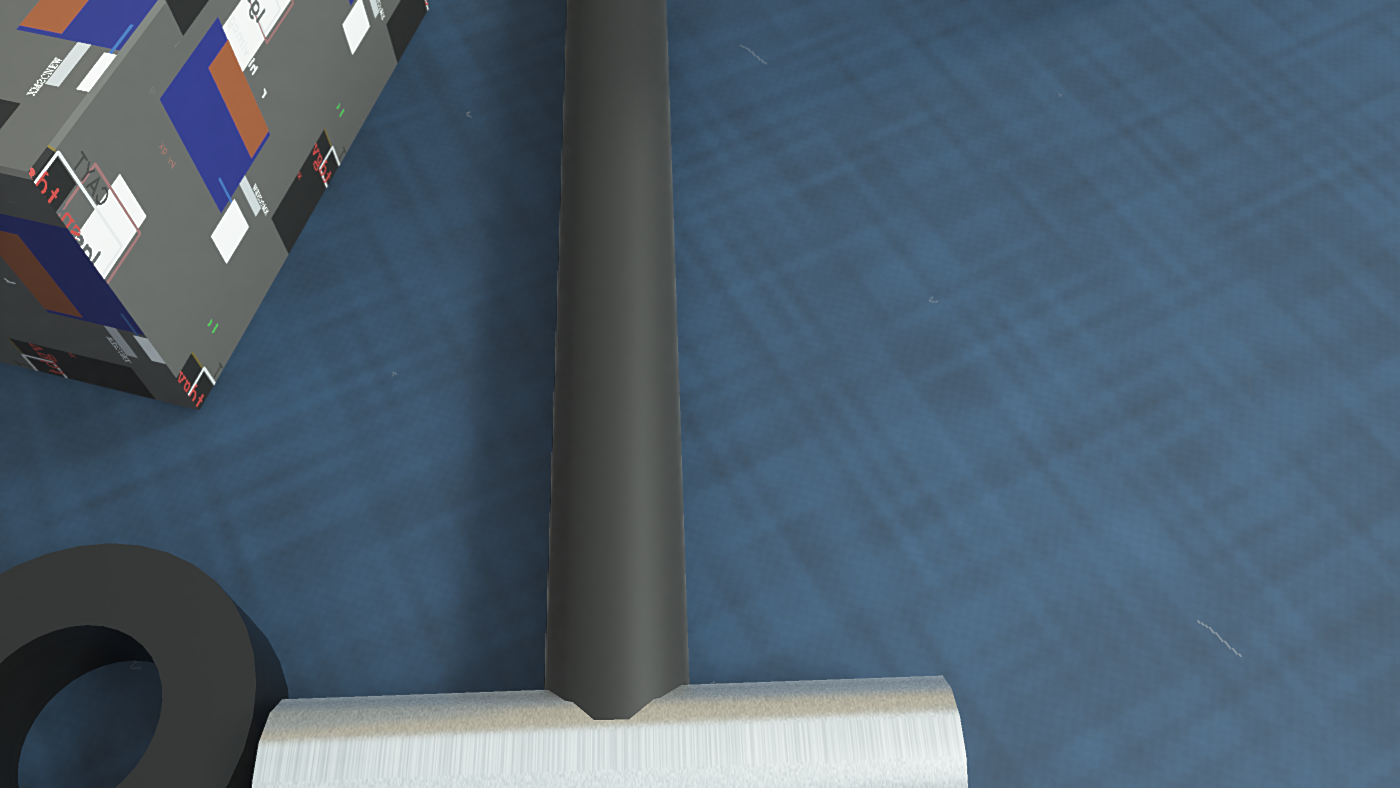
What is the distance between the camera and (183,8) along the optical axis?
205mm

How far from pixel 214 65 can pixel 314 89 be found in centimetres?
3.9

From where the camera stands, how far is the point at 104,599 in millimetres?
198

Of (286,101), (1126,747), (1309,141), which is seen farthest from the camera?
(1309,141)

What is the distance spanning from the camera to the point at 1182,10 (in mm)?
306

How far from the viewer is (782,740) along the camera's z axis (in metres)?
0.179

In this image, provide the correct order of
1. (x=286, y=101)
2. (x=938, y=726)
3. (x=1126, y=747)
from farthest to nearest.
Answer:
(x=286, y=101), (x=1126, y=747), (x=938, y=726)

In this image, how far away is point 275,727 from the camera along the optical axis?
18.1cm

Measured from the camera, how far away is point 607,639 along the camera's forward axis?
0.188 m

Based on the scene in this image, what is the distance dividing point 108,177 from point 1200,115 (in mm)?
246

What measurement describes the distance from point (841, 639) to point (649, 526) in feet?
0.146

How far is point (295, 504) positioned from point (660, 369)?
0.079m

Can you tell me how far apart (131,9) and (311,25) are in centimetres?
5.4

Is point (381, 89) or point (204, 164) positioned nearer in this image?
point (204, 164)

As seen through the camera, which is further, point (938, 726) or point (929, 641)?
point (929, 641)

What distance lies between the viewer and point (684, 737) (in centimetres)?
17.9

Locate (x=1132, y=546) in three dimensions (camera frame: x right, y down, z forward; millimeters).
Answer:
(85, 30, 225)

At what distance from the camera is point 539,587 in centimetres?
22.0

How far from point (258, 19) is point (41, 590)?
116mm

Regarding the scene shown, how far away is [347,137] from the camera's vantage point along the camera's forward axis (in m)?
0.276

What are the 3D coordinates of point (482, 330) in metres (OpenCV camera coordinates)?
(-0.048, -0.014, 0.251)

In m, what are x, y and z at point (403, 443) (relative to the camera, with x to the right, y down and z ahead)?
(-0.061, 0.010, 0.236)
